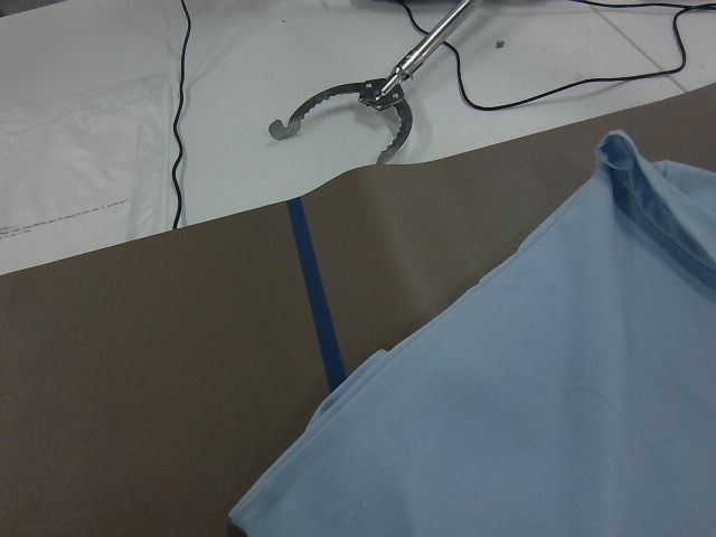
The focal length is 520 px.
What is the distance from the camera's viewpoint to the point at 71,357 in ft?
0.992

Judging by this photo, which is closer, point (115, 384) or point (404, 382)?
point (404, 382)

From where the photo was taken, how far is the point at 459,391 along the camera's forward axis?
0.251 metres

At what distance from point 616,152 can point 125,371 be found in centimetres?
31.2

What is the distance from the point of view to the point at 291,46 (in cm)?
67.3

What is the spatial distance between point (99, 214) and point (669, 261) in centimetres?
49.9

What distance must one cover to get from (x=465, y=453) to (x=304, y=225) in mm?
175

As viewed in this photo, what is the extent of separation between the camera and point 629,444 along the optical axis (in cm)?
23.6

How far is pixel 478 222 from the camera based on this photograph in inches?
12.86

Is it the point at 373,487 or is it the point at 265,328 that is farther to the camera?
the point at 265,328

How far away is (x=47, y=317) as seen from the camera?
0.322 meters

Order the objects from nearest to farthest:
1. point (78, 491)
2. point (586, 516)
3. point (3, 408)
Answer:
point (586, 516) → point (78, 491) → point (3, 408)

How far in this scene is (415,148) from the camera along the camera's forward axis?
0.535 metres

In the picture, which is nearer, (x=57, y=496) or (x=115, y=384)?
(x=57, y=496)

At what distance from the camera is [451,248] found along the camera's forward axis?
31.6 centimetres

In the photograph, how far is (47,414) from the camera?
0.283 m

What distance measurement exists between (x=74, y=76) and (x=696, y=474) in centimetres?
78.4

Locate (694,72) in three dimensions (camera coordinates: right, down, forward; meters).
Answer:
(0.358, -0.213, 0.552)

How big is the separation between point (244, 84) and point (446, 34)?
247mm

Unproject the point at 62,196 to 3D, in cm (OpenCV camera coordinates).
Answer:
(-31.3, -8.0, 54.9)

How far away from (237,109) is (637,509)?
548 mm

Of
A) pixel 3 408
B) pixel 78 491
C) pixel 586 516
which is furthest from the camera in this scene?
pixel 3 408

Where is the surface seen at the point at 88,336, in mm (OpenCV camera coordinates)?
(-161, 39, 310)
